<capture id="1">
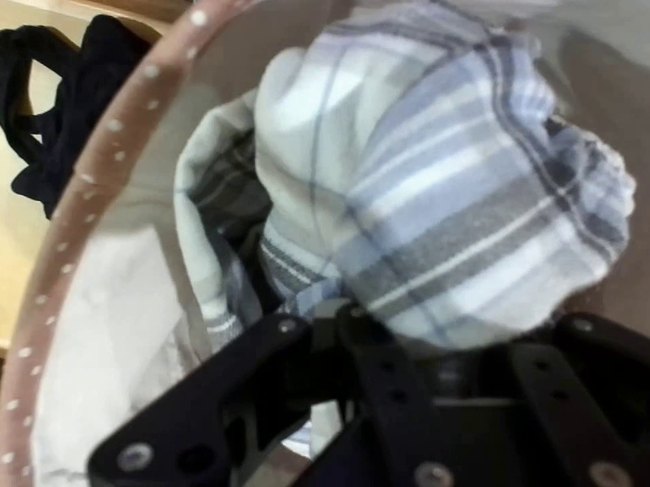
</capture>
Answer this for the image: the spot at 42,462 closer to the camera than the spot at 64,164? Yes
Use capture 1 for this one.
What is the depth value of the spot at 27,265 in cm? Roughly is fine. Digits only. 68
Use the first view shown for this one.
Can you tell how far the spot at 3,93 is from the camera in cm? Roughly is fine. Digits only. 62
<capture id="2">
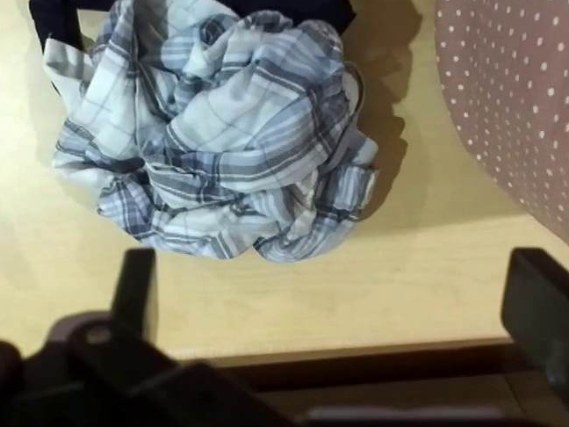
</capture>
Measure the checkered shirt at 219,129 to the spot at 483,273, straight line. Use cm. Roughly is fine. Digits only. 34
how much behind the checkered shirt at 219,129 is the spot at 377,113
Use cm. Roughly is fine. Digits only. 13
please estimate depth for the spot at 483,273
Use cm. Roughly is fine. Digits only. 69
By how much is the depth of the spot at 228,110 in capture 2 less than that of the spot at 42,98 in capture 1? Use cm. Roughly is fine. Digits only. 16
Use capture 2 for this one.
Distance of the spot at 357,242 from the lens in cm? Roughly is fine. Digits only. 67
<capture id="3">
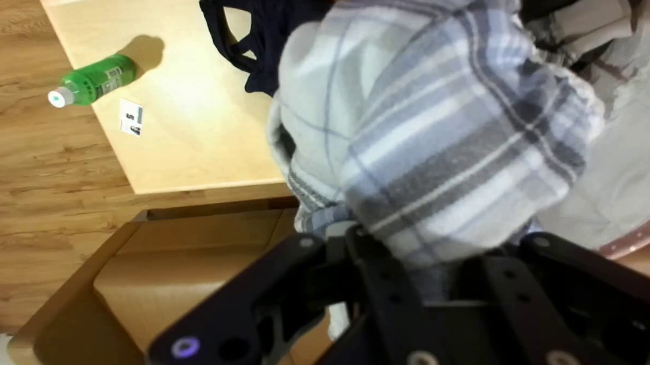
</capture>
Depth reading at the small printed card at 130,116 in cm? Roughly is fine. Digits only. 94
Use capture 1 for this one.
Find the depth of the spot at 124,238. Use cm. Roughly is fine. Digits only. 23
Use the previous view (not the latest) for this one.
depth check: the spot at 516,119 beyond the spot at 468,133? No
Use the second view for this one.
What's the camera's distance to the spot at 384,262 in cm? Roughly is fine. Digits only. 68
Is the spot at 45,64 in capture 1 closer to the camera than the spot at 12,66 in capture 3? Yes
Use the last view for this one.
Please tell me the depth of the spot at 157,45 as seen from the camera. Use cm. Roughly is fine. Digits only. 84
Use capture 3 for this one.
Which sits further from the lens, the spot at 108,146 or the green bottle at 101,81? spot at 108,146
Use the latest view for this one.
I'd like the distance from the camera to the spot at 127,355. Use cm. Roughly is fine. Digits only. 137
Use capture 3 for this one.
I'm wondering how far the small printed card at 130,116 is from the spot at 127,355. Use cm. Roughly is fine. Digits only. 89
